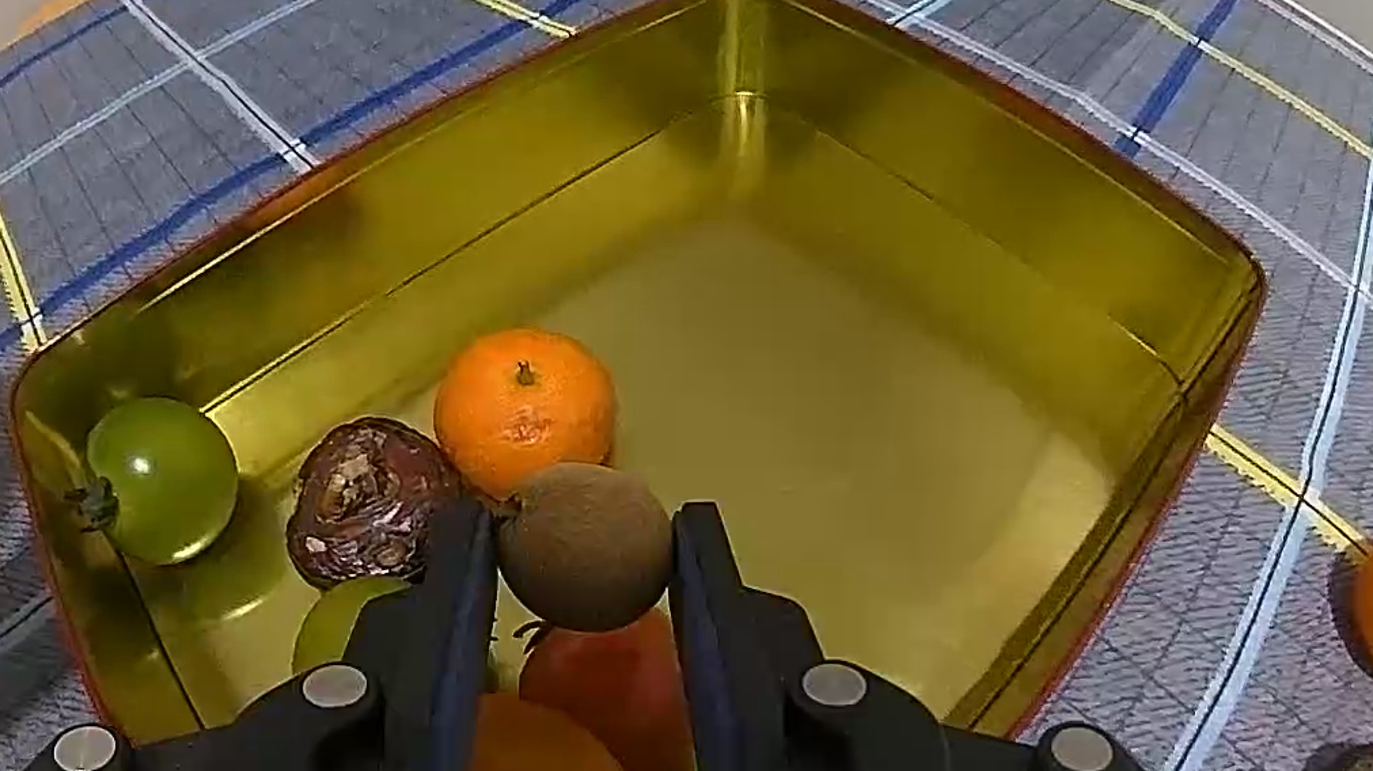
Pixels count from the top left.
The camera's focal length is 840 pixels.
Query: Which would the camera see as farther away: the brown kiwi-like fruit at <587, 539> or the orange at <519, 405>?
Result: The orange
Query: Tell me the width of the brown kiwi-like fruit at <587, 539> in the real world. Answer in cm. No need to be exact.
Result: 2 cm
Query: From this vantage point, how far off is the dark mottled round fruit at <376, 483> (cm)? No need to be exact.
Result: 16 cm
